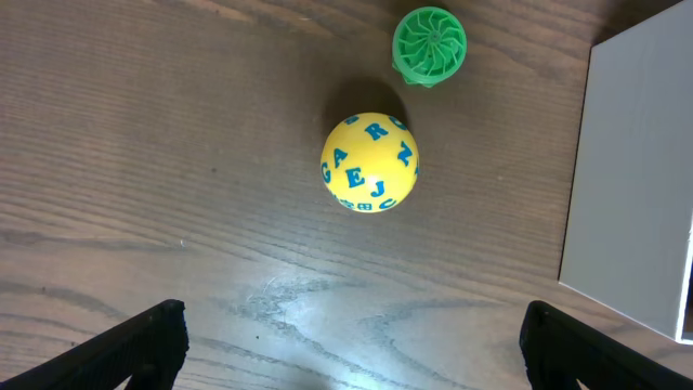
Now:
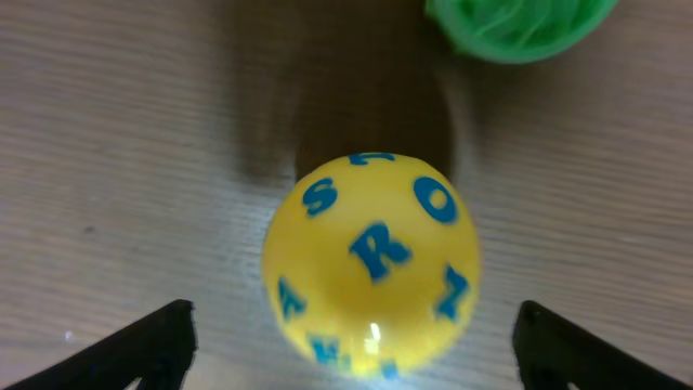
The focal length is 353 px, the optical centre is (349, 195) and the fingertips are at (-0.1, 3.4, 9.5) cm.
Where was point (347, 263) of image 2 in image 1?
[363, 135]
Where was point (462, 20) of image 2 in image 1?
[405, 65]
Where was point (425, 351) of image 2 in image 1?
[394, 174]
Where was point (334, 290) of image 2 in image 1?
[358, 145]
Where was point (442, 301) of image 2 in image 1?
[400, 153]
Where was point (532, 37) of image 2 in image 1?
[432, 72]
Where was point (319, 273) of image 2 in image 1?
[352, 140]
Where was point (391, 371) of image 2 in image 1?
[381, 186]
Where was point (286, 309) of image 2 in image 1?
[337, 162]
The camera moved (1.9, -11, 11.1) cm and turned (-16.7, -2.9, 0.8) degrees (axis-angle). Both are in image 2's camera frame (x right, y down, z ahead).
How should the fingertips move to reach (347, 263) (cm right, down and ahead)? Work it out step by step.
Match in image 1: (363, 135)
Lens distortion: small
Without the rotation = (363, 135) rotated by (16.7, 2.9, -0.8) degrees = (382, 19)
Shift in y = 19 - 263 = -244 px
Pixels from centre = 19 - 195 = -176 px
Depth = (focal length * move down - pixels from centre * move ahead) / shift = (353 * (-11) - (-176) * 11.1) / (-244) = (-3883 - (-1953.6)) / (-244) = -1929.4 / (-244) = 7.9 cm
Right of the camera = (x - centre x) * depth / focal length = (347 - 349) * 7.9 / 353 = 0.0 cm
Down from the camera = (y - centre y) * depth / focal length = (263 - 195) * 7.9 / 353 = 1.5 cm
From the fingertips = (right, down, depth) - fingertips = (0.0, 1.5, 7.9) - (-0.1, 3.4, 9.5) = (0.1, -1.9, -1.6) cm
Would the fingertips close on that exact spot? no
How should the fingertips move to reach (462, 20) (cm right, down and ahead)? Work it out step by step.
Match in image 1: (405, 65)
Lens distortion: small
Without the rotation = (405, 65) rotated by (16.7, 2.9, -0.8) degrees = (432, -74)
Shift in y = -74 - 20 = -94 px
Pixels from centre = -74 - 195 = -269 px
Depth = (focal length * move down - pixels from centre * move ahead) / shift = (353 * (-11) - (-269) * 11.1) / (-94) = (-3883 - (-2985.9)) / (-94) = -897.1 / (-94) = 9.5 cm
Right of the camera = (x - centre x) * depth / focal length = (462 - 349) * 9.5 / 353 = 3.0 cm
Down from the camera = (y - centre y) * depth / focal length = (20 - 195) * 9.5 / 353 = -4.7 cm
From the fingertips = (right, down, depth) - fingertips = (3.0, -4.7, 9.5) - (-0.1, 3.4, 9.5) = (3.1, -8.1, 0.0) cm
Would the fingertips close on that exact spot? no
